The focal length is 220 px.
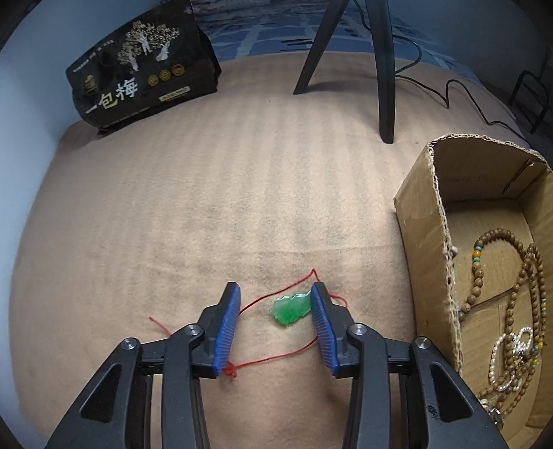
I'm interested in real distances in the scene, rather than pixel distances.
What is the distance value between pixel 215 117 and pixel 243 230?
149 millimetres

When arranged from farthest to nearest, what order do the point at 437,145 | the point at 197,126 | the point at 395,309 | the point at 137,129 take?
the point at 137,129
the point at 197,126
the point at 395,309
the point at 437,145

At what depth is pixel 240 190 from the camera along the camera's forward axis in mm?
166

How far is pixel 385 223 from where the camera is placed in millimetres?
136

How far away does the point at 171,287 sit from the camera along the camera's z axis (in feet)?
0.456

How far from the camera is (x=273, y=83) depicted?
0.237 metres

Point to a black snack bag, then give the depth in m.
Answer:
(144, 68), 0.198 m

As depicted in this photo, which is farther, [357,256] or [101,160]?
[101,160]

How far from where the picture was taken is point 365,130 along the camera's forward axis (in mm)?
180

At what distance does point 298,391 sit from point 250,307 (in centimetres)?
6.0

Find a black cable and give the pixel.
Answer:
(446, 99)

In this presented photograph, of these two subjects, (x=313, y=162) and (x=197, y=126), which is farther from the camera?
(x=197, y=126)

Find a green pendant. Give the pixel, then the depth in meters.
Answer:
(290, 308), 0.122 meters

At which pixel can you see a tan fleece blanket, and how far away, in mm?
(208,193), 170 mm

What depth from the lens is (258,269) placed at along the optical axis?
137 millimetres

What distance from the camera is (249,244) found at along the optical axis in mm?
145

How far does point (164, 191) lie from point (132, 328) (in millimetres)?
121

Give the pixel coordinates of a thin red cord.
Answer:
[273,358]

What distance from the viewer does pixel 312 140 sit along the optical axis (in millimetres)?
180

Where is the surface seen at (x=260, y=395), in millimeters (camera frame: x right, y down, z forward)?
(-9, 100, 100)

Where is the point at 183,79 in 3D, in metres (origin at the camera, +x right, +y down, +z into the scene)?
(-0.121, -0.191, 0.224)

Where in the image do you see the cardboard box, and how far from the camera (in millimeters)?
[423, 222], 87 millimeters

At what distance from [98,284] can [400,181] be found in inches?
10.84
